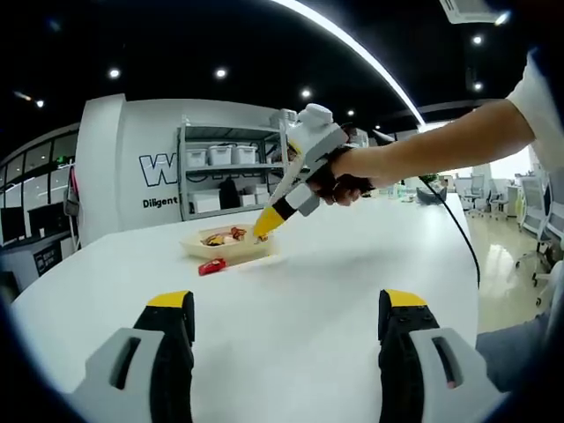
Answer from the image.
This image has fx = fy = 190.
Who's farther from the camera here, the spot at pixel column 216, row 153 or the spot at pixel column 365, row 176?
Of the spot at pixel column 216, row 153 and the spot at pixel column 365, row 176, the more distant from the viewpoint is the spot at pixel column 216, row 153.
Of the spot at pixel column 182, row 173 and the spot at pixel column 367, row 301, which is a longer way from the camera?
In this photo, of the spot at pixel column 182, row 173 and the spot at pixel column 367, row 301, the more distant one is the spot at pixel column 182, row 173.
What's the spatial distance between the spot at pixel column 145, row 159 and the spot at pixel column 216, row 153?
The Euclidean distance from the spot at pixel column 145, row 159 to the spot at pixel column 216, row 153 measures 1122 mm.
how about the spot at pixel column 145, row 159, is it farther than 4000 mm from the camera
Answer yes or no.
no
The spot at pixel column 235, row 315 vs the spot at pixel column 300, row 220: is the first one nearer the camera? Answer yes or no.
yes
So how far is the spot at pixel column 235, row 315 from the spot at pixel column 365, row 176?
The Euclidean distance from the spot at pixel column 235, row 315 to the spot at pixel column 365, row 176 measures 233 mm.
Find the distance between the spot at pixel column 182, row 173 and the spot at pixel column 300, row 220.
Going straight from the spot at pixel column 182, row 173 to the spot at pixel column 300, row 220 covers 1777 mm.
